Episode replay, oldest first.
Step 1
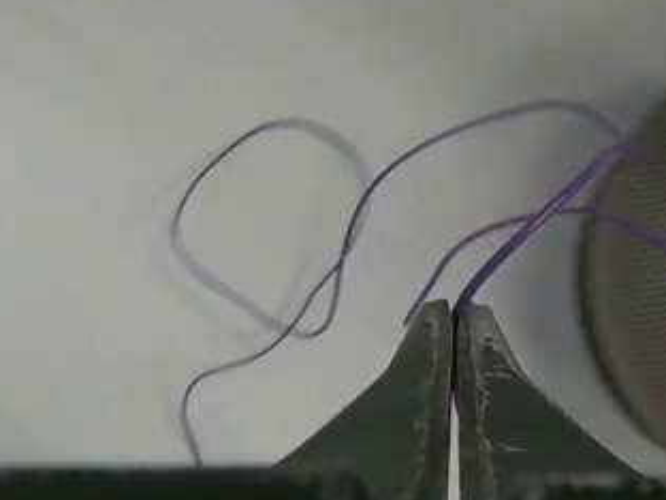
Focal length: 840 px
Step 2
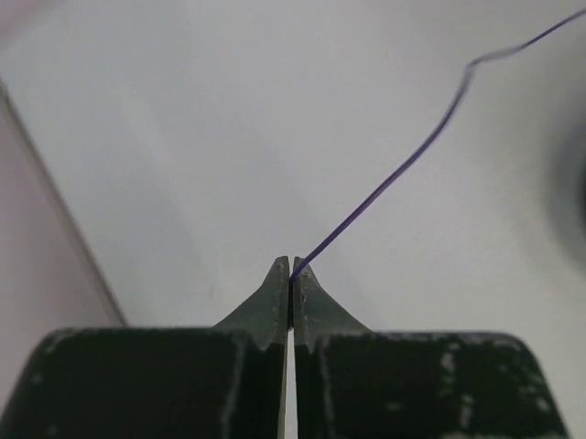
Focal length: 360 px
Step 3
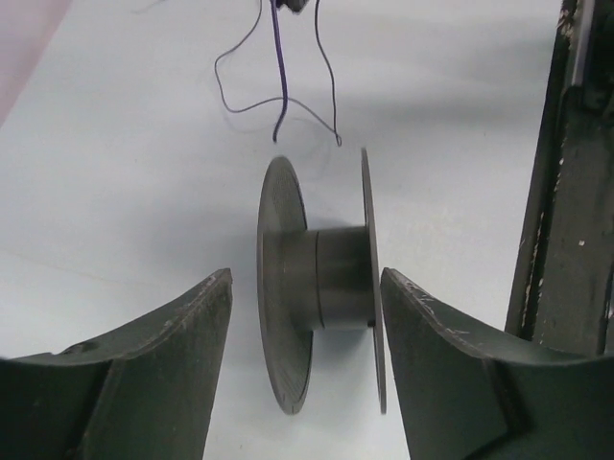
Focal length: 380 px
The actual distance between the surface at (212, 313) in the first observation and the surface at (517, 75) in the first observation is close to 7.6 inches.
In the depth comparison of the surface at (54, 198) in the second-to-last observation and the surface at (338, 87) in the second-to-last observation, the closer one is the surface at (338, 87) in the second-to-last observation.
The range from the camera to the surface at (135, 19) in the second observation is 15.2 inches.
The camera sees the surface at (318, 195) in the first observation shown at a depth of 16.7 inches.
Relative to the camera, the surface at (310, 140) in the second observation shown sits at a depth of 14.1 inches.
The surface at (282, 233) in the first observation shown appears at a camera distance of 16.8 inches.
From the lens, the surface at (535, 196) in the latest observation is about 15.8 inches away.
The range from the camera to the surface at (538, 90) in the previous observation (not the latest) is 12.7 inches.
